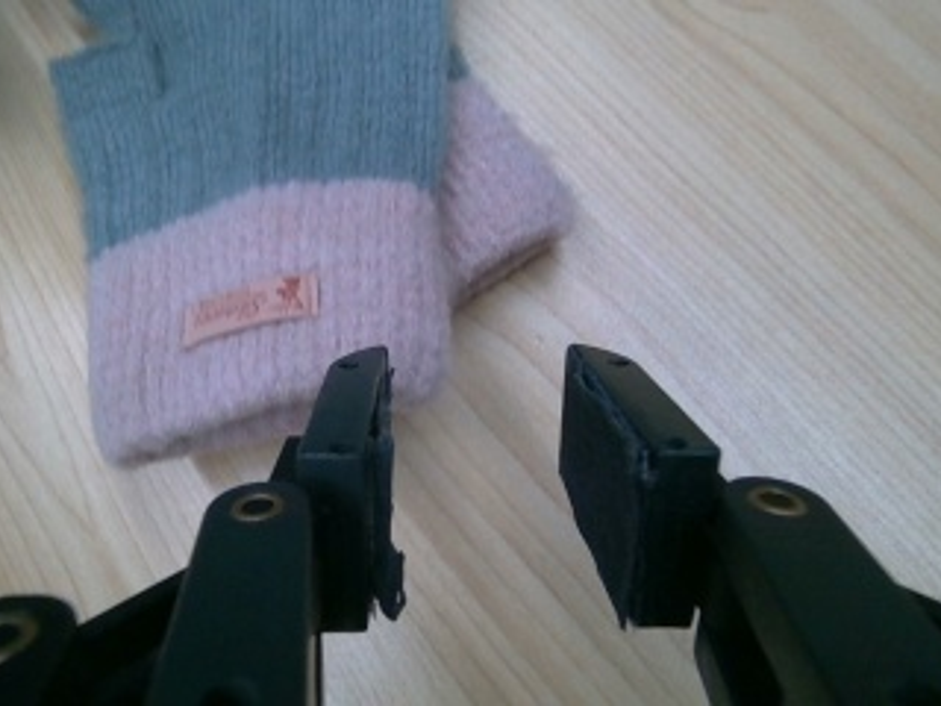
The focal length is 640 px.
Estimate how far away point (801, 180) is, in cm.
17.2
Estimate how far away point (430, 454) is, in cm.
15.8
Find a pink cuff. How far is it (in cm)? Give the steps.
Location: (269, 310)
Edges: (88, 346), (444, 280)
Size in pixels = sqrt((444 - 88)^2 + (346 - 280)^2) = 362 px
Physical size: about 8.4 cm
Depth = focal length * physical size / size in pixels = 640 * 8.4 / 362 = 14.9 cm
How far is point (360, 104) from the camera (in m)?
0.171
